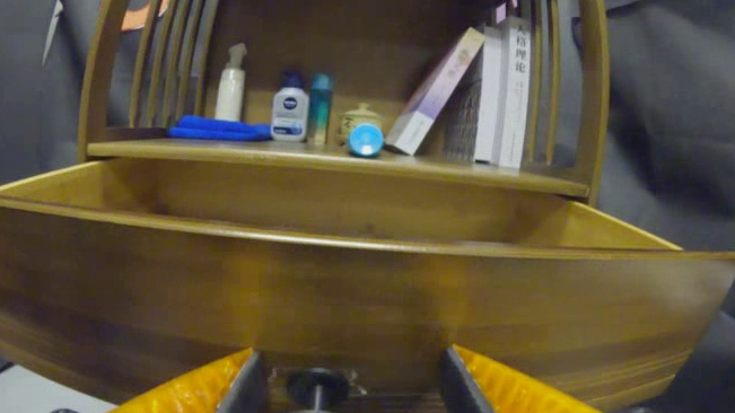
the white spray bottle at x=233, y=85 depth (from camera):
56.4cm
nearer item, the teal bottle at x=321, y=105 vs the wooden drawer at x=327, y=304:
the wooden drawer
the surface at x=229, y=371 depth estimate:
11.8cm
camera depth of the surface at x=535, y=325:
14.5cm
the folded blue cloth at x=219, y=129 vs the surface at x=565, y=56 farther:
the surface at x=565, y=56
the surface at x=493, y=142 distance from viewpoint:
50.5cm
